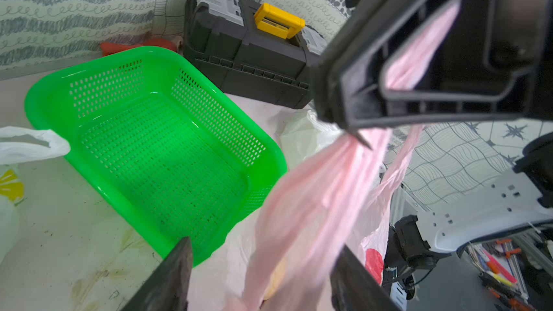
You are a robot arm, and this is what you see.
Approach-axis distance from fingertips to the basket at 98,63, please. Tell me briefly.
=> About 30.5 cm.
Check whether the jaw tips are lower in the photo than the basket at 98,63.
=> Yes.
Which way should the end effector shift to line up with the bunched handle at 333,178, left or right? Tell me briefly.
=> Right, I think.
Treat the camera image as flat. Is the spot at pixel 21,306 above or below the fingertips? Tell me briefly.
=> The spot at pixel 21,306 appears below the fingertips in the camera image.
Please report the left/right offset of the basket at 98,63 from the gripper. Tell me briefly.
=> Estimate: 26.9 cm left.
